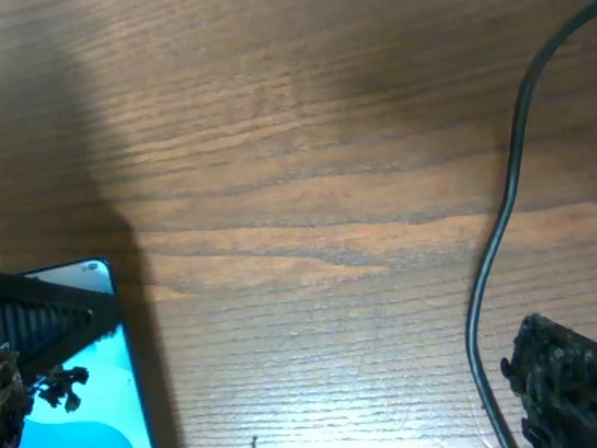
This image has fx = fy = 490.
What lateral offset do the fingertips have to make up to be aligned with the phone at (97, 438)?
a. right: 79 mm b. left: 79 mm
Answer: b
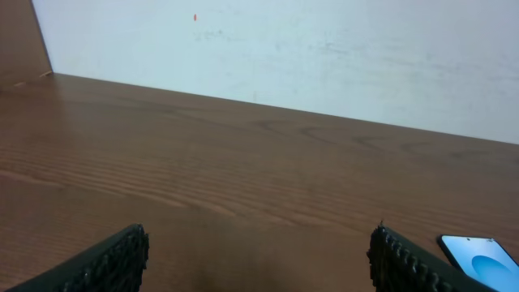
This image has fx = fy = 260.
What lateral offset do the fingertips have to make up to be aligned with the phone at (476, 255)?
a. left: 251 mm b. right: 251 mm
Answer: b
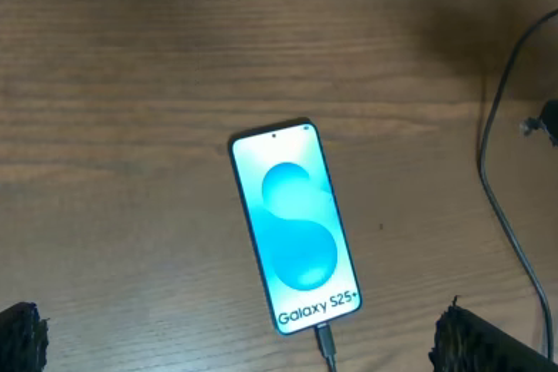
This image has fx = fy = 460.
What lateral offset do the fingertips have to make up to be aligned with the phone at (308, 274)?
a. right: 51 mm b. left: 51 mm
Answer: a
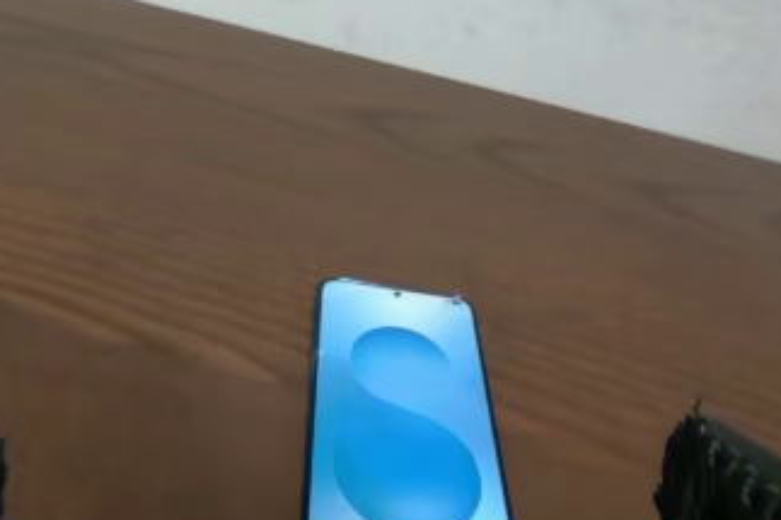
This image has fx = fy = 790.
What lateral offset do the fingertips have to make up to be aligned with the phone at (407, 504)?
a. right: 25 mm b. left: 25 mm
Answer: a
